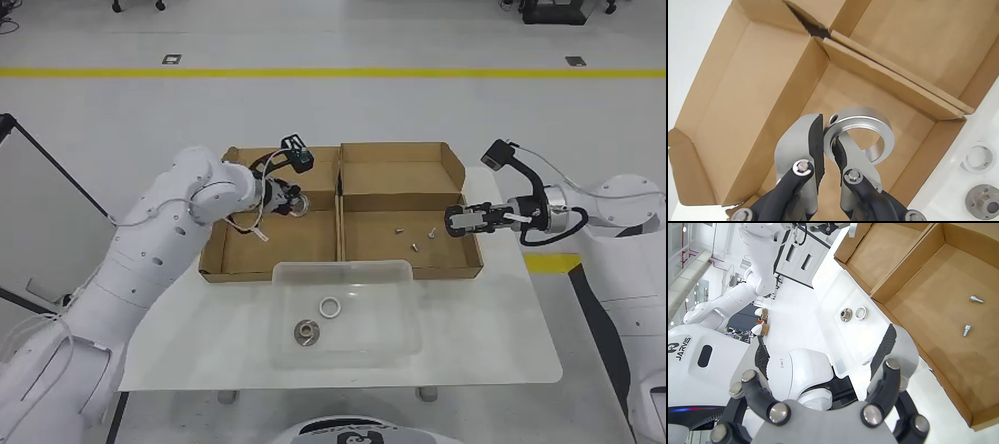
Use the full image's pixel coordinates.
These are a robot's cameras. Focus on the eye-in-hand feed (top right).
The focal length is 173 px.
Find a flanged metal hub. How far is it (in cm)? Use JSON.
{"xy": [984, 201], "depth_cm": 24.0}
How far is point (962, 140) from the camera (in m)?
0.194
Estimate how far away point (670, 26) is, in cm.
119.9
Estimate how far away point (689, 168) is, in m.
0.324
